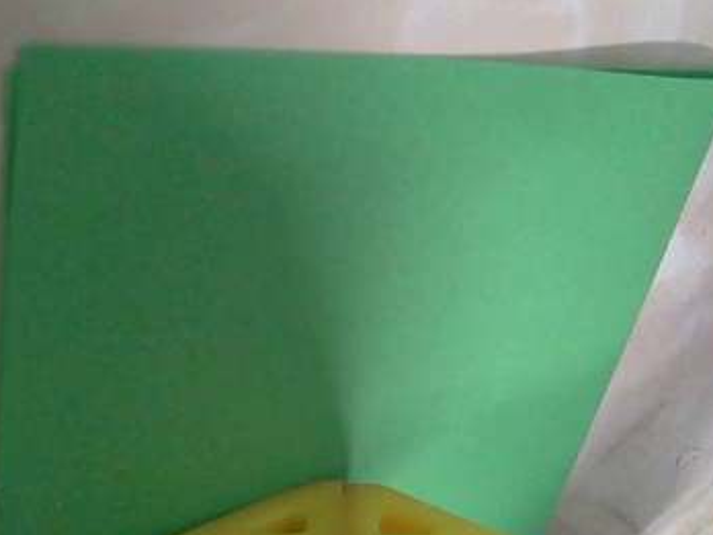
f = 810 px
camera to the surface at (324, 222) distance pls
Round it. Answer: Maybe 7 cm.
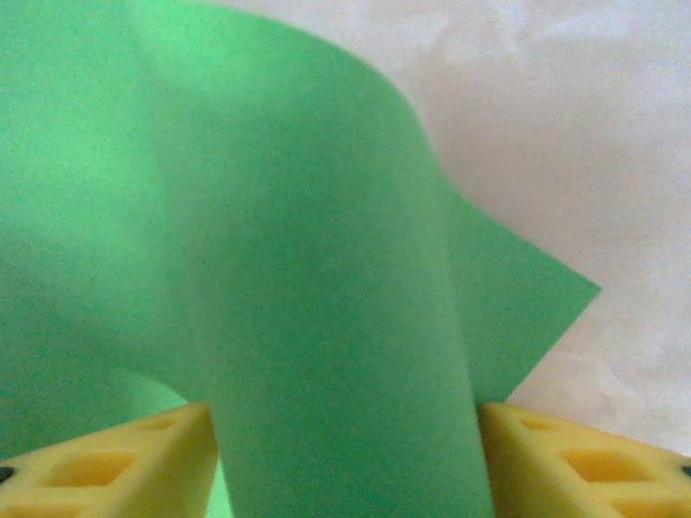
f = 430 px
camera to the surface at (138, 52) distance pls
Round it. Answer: Maybe 8 cm.
